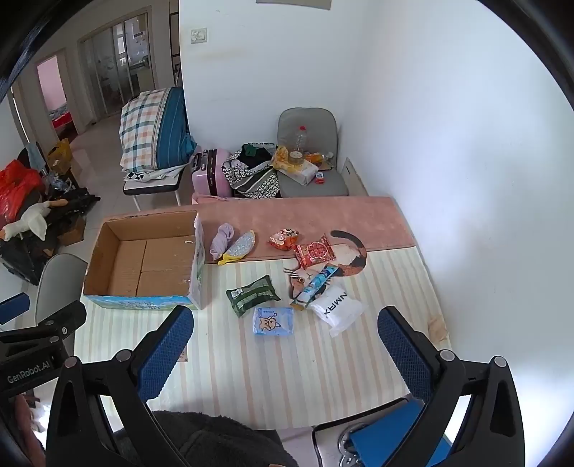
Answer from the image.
how much deeper in the frame is the cat-shaped mat at (345, 258) than the striped cloth at (287, 373)
187 millimetres
I'd like the distance from the camera to the glittery yellow-edged pouch at (239, 247).
638 millimetres
Range to the green pack at (252, 294)?
566 millimetres
If you measured straight from the rolled lilac sock at (220, 239) to the empty open cardboard box at (144, 261) with a ruler, what would you get?
268 millimetres
